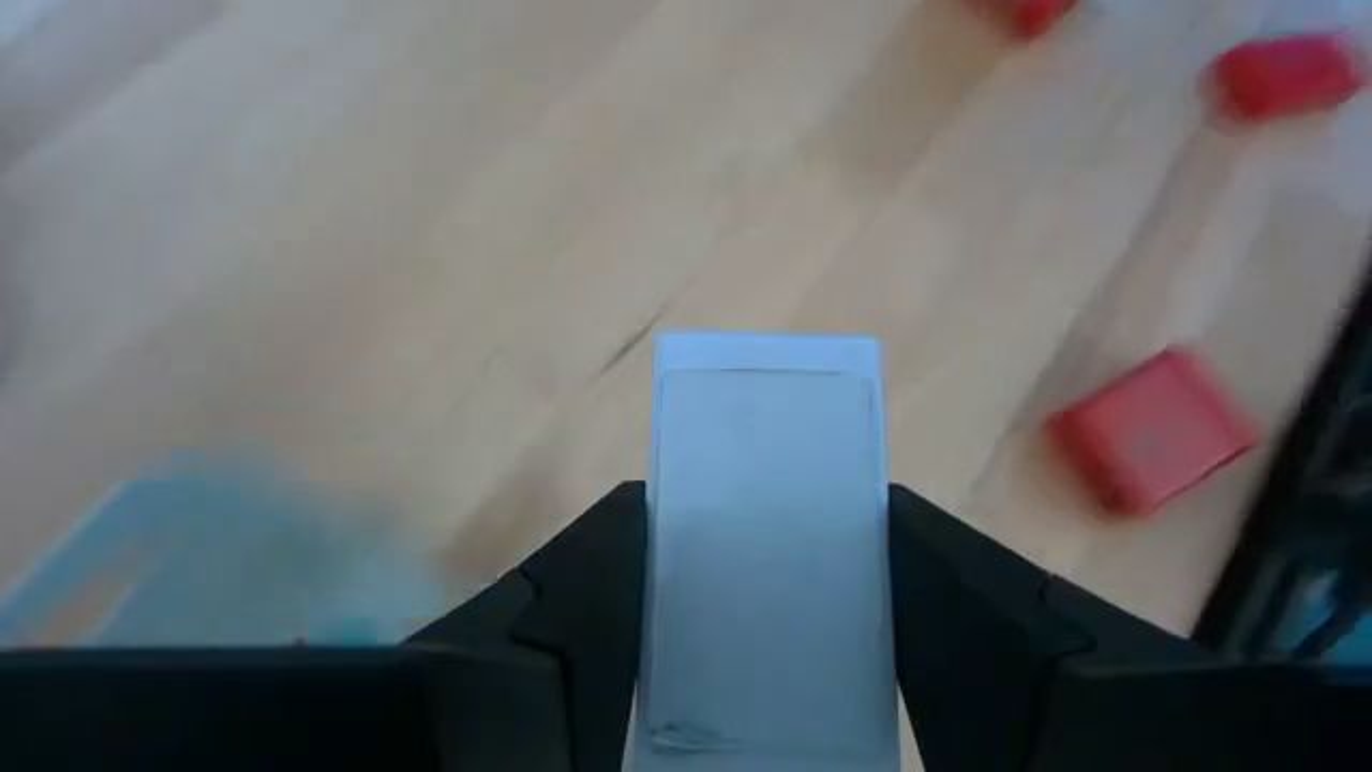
Input: Would a 1 in slot accommodate the red plug-in block at pixel column 1154, row 429 widthwise? Answer in JSON.
Output: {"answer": false}
Input: Quick one: depth of the red plug-in block at pixel column 1154, row 429? Report lengths in inches. Answer in JSON.
Output: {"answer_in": 9.8}
